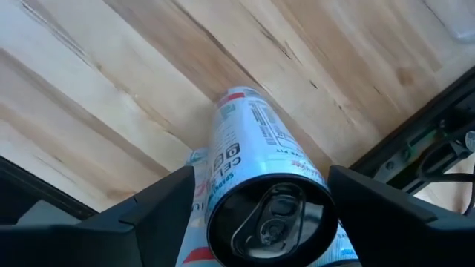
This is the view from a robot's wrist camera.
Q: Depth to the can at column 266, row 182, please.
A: Roughly 3.6in
